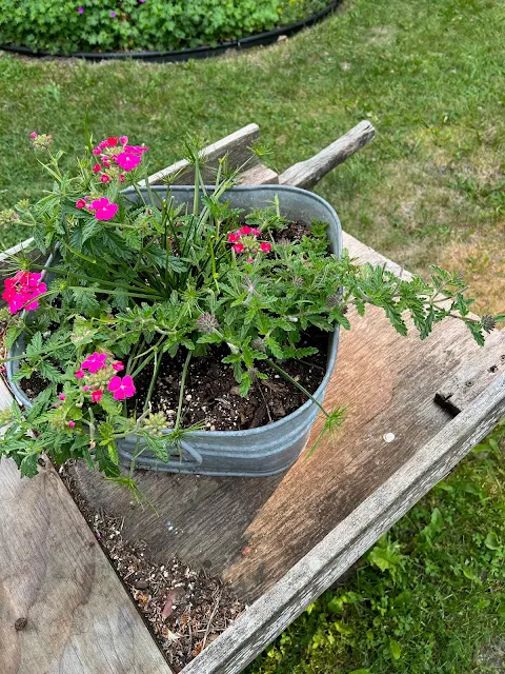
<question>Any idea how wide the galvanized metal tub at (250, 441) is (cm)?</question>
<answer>42.6 cm</answer>
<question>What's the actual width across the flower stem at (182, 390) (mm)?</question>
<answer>4 mm</answer>
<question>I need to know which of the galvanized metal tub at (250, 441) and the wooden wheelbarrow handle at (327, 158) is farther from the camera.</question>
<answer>The wooden wheelbarrow handle</answer>
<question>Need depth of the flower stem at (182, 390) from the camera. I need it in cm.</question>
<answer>115.0 cm</answer>
